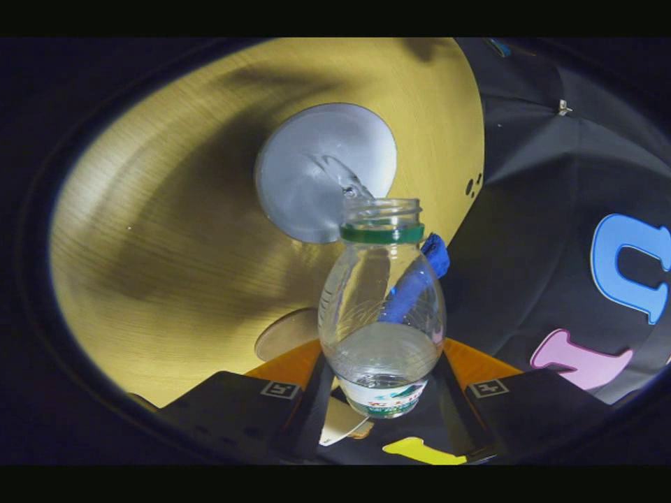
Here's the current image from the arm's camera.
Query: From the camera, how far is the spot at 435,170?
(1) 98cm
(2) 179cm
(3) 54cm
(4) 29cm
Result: 4
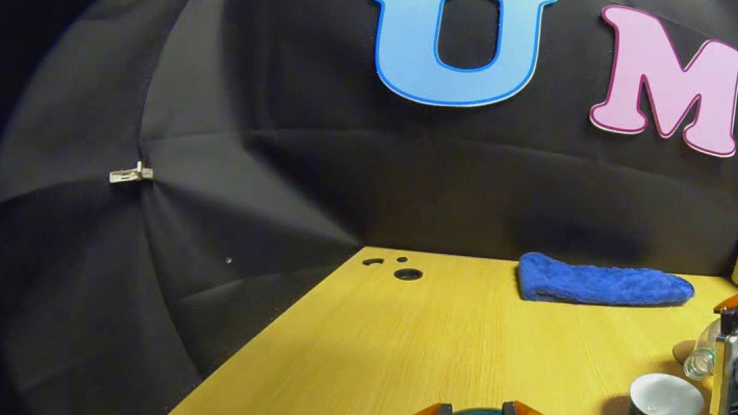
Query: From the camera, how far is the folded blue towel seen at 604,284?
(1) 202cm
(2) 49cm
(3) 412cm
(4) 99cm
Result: 2
